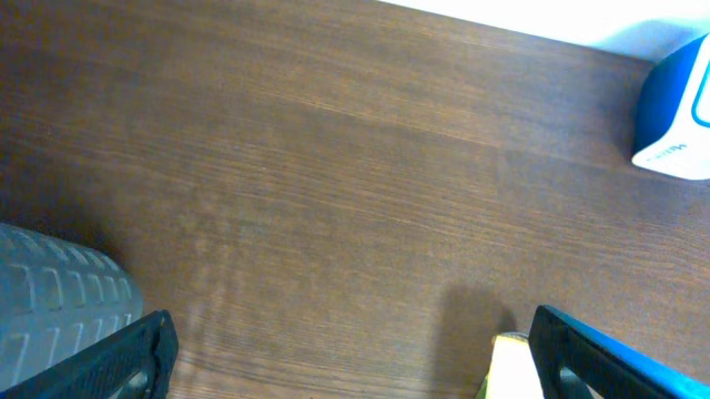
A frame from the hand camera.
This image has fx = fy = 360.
Tell me how far into the scene the glowing blue-rimmed scanner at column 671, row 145 sits, measured from the camera. Use a full sentence.
The image puts the glowing blue-rimmed scanner at a depth of 352 mm.
What lateral correction lines the TCP up with the glowing blue-rimmed scanner? Use a full sentence.
Compared with the fingertips, the glowing blue-rimmed scanner sits off to the side by 311 mm right.
